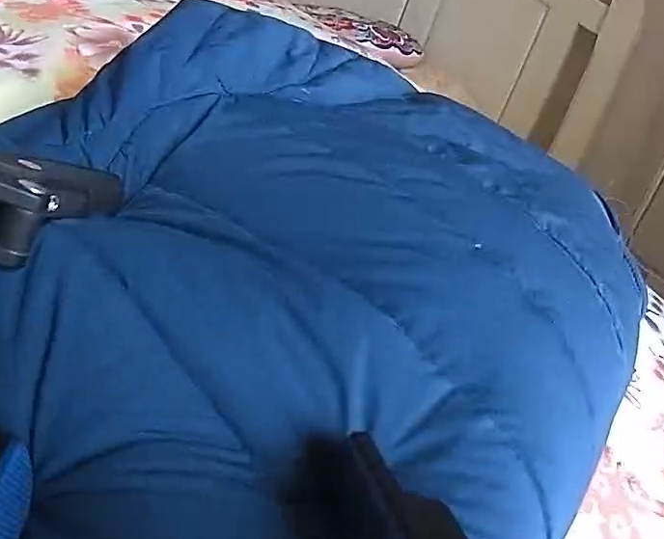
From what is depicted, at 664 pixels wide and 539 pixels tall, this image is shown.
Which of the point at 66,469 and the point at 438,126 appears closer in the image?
the point at 66,469

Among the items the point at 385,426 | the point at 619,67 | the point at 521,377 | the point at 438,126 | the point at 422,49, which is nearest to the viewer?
the point at 385,426

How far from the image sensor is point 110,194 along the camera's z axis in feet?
0.570

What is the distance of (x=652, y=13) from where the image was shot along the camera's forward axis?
102.7 cm

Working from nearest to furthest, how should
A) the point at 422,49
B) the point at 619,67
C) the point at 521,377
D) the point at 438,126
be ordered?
the point at 521,377
the point at 438,126
the point at 619,67
the point at 422,49

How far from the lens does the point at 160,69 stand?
0.215m

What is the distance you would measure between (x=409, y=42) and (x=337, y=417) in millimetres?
1165

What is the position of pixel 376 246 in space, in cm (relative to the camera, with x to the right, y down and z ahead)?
(1.3, -0.7, 17.3)

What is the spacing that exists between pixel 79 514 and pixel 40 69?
0.333m

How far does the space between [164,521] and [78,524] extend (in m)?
0.016

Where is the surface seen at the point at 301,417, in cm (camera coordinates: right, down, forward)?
(-0.6, 3.2, 12.6)

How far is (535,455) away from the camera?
142 millimetres

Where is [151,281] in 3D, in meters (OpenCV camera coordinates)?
(-0.044, 0.003, 0.140)

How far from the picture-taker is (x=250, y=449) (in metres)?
0.118

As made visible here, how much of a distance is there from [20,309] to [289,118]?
0.134 metres

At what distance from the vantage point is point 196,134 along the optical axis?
205 millimetres

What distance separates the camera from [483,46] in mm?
1239

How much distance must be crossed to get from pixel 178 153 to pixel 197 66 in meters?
0.051

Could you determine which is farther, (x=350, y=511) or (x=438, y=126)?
(x=438, y=126)

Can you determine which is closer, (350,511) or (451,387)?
(350,511)

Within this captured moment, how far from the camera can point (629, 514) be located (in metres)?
0.255

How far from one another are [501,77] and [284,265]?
48.14 inches

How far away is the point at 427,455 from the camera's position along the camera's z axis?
0.129 metres
